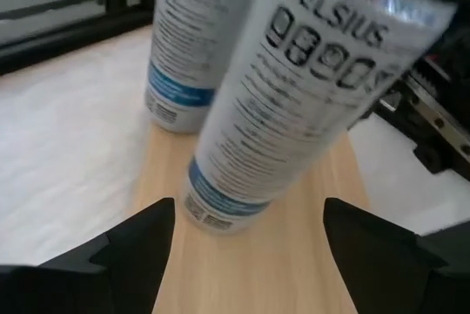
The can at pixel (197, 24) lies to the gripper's left.
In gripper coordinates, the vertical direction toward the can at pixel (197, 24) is up.
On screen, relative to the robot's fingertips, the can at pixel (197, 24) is higher.
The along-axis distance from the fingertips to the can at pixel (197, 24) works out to 68 mm.
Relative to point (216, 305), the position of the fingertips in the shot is higher.
